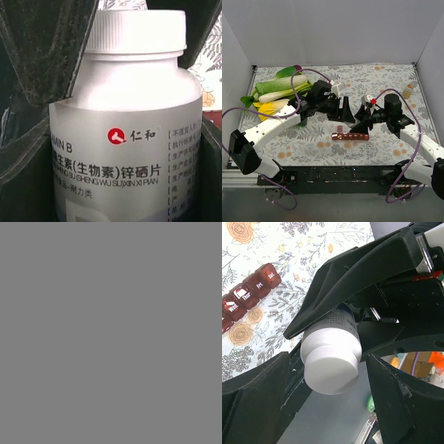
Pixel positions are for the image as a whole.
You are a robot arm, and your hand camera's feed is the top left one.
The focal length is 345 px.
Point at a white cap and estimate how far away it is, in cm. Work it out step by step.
Location: (133, 39)
Edges: (134, 11), (135, 54)
Size in pixels = √((135 − 134)² + (54 − 11)²) = 43 px
True size ≈ 1.2 cm
Depth = focal length × true size ÷ size in pixels = 345 × 1.2 ÷ 43 = 9.6 cm
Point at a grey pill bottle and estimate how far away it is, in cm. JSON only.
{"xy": [122, 183], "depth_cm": 9.5}
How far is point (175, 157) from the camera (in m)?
0.099
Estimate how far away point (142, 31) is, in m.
0.094
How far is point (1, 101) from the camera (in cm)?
42.1
